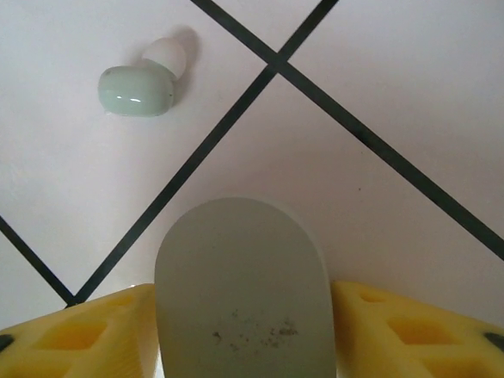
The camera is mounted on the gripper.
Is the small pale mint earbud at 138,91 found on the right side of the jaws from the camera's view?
no
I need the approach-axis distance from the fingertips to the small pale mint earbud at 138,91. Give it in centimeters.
roughly 2.8 cm
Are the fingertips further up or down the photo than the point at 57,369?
up
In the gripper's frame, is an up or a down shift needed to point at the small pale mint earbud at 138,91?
up
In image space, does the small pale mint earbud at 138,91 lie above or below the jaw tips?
above
